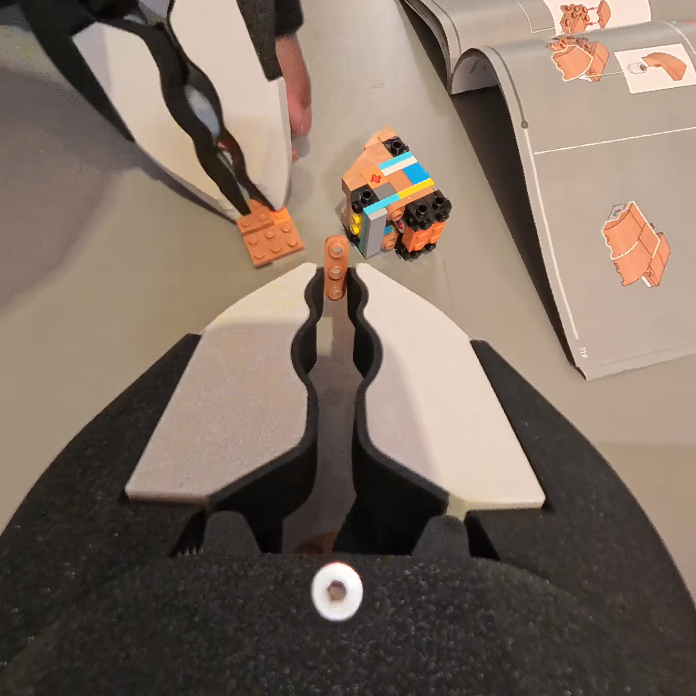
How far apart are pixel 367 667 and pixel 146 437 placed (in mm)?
48

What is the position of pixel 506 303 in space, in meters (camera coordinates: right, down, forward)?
(0.070, -0.022, 0.190)

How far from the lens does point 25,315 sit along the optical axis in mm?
182

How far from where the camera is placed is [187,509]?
0.065 meters

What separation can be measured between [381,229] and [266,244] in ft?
0.178

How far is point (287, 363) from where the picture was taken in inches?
3.50

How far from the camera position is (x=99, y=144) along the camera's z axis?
0.208m

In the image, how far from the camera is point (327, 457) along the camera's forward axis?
17.1cm

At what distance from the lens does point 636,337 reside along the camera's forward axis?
183 millimetres

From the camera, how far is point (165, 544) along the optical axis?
6.1 centimetres

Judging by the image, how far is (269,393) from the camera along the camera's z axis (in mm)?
82

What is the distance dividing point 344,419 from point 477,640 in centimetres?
12.5

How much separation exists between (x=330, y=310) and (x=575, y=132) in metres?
0.134

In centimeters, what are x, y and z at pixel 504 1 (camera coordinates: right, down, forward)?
(8.8, -19.6, 21.6)

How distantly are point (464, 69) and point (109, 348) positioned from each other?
22.1 centimetres

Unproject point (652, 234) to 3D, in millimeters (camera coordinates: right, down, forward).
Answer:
(134, -52, 186)

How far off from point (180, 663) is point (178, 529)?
0.017m

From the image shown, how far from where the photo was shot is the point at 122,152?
0.207m
